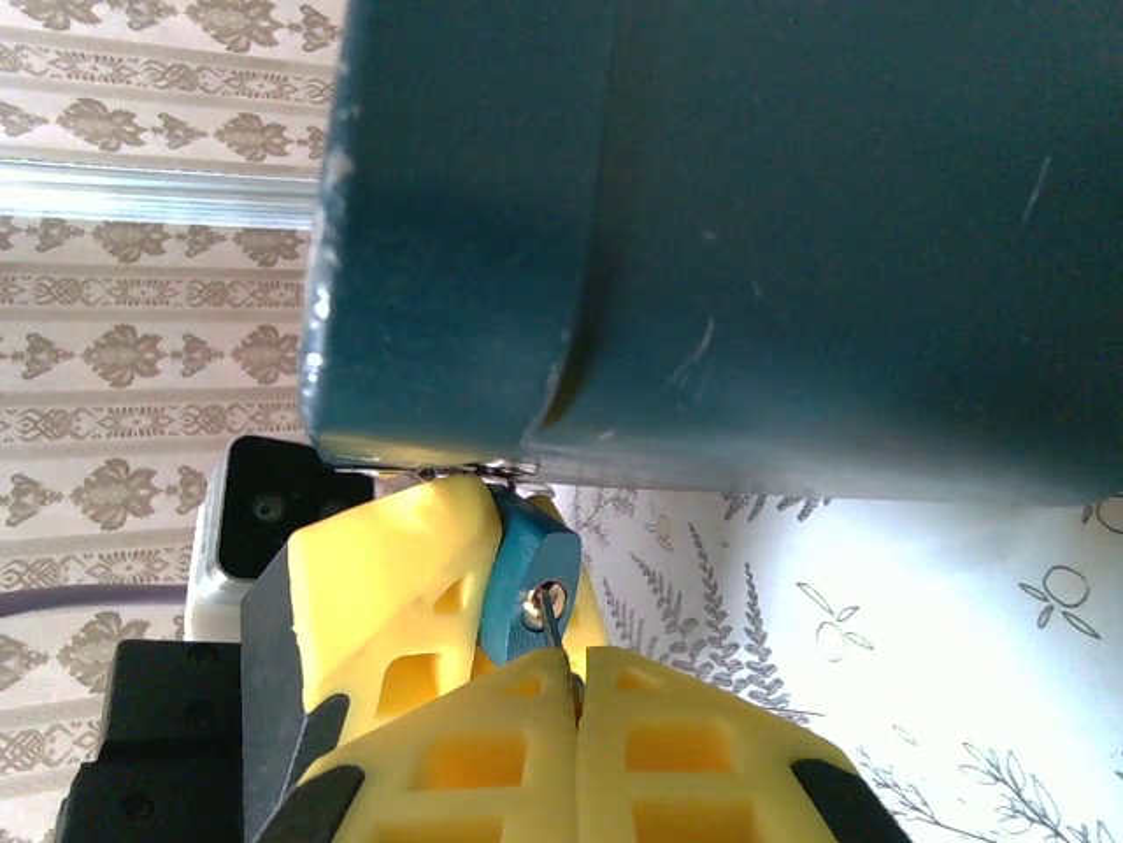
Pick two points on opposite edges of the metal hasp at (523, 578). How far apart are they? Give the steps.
True size ≈ 1.4 cm
Opposite edges: (490, 575), (575, 584)
Size in the image = sqrt((575 - 490)^2 + (584 - 575)^2) = 85 px
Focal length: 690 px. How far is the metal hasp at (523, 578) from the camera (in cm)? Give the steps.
Depth = focal length * true size / size in the image = 690 * 1.4 / 85 = 11.4 cm
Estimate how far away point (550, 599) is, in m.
0.107
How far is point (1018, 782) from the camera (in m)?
0.100
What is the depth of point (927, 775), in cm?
11.5
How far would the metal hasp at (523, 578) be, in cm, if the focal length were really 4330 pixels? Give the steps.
Depth = focal length * true size / size in the image = 4330 * 1.4 / 85 = 71.3 cm
